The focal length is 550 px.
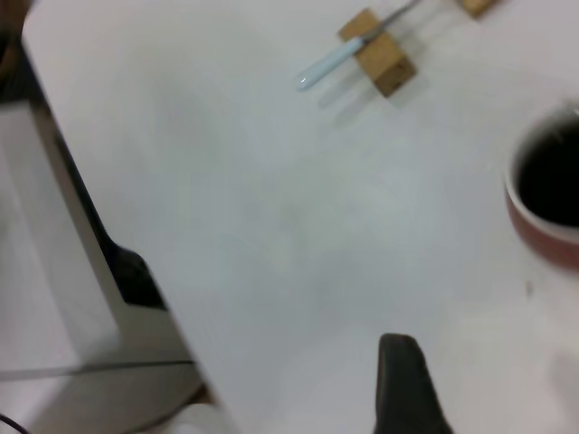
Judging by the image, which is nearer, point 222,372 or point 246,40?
point 222,372

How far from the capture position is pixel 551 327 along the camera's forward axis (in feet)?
1.13

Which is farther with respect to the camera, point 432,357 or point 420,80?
point 420,80

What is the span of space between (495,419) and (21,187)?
0.72 metres

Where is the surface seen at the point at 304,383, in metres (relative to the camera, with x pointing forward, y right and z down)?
(0.419, 0.015, 0.123)

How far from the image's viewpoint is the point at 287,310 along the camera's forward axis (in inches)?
17.34

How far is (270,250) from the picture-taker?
463 mm

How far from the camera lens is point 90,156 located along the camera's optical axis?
61.3 cm

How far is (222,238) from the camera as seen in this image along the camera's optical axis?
493mm

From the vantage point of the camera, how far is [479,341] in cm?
36.5

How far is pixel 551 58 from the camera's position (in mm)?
387

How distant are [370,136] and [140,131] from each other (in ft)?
0.86

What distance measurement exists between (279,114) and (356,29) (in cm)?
9.8

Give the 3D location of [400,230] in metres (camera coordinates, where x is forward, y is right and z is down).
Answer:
(0.409, 0.086, 0.006)

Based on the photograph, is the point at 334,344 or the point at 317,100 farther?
the point at 317,100

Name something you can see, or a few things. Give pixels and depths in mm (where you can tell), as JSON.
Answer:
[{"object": "cup", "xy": [547, 225], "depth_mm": 284}, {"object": "dark stand", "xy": [126, 271]}]

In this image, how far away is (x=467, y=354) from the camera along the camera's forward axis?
14.43 inches

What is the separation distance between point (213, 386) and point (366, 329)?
0.14 m
